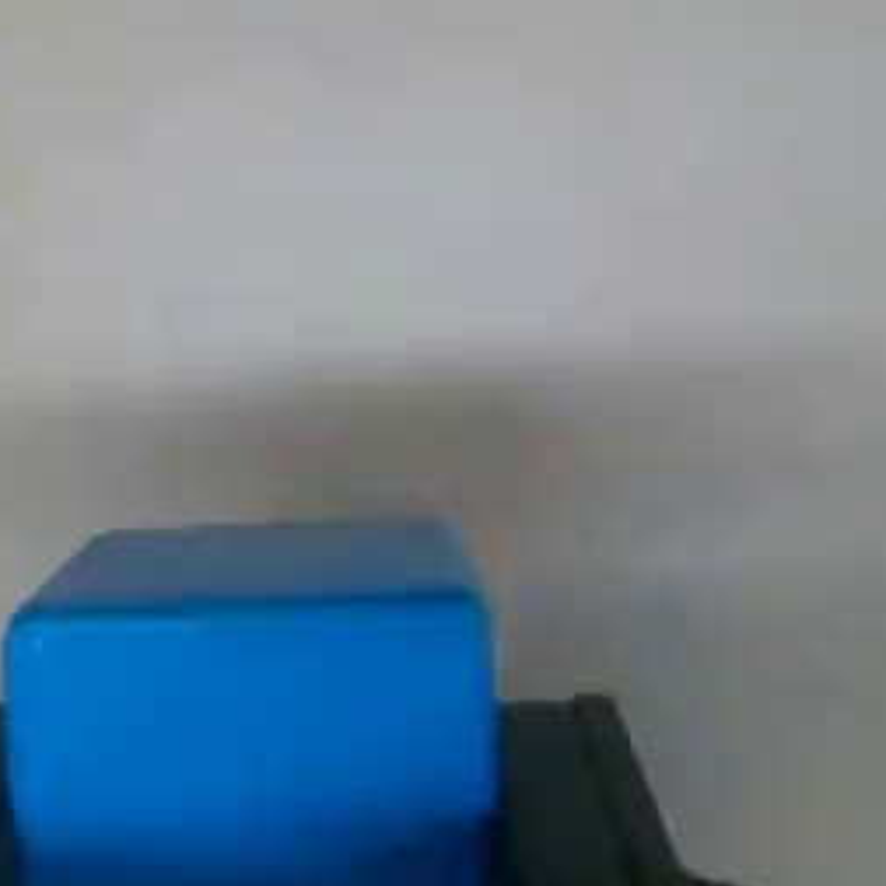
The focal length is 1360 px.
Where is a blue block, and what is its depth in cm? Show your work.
Pixel: (253, 709)
Edge pixels: (13, 805), (496, 786)
Apparent size = sqrt((496 - 13)**2 + (805 - 786)**2) = 483 px
Real size ~ 4.3 cm
Depth = focal length * real size / apparent size = 1360 * 4.3 / 483 = 12.1 cm
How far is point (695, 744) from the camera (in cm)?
29.0
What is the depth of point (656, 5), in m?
0.289
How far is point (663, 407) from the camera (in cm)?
29.0
